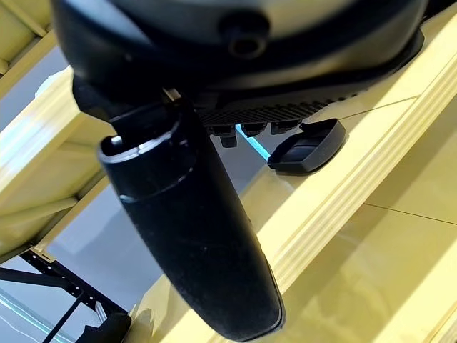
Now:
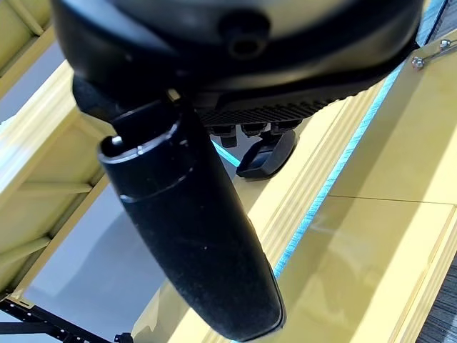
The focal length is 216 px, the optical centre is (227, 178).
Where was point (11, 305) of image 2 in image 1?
[34, 256]
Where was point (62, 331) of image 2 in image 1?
[77, 288]
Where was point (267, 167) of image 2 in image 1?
[307, 163]
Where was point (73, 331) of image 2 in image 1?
[88, 290]
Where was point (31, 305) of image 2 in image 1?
[52, 259]
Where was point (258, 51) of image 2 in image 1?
on the gripper
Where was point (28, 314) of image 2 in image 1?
[48, 267]
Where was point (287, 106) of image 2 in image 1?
on the gripper
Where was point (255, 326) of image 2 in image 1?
on the gripper
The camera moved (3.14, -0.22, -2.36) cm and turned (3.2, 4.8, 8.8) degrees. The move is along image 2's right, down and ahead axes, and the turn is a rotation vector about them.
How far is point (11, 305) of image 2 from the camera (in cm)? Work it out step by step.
In image 1: (34, 256)
Lens distortion: small
Without the rotation = (34, 256) rotated by (-3.2, -4.8, -8.8) degrees = (10, 311)
Parallax in y = 311 − 305 = 6 px, too small to triangulate
Depth by eye ≈ 64.0 cm
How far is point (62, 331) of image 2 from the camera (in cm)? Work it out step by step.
In image 1: (77, 288)
Lens distortion: small
Without the rotation = (77, 288) rotated by (-3.2, -4.8, -8.8) degrees = (65, 337)
Parallax in y = 337 − 331 = 6 px, too small to triangulate
Depth by eye ≈ 69.8 cm
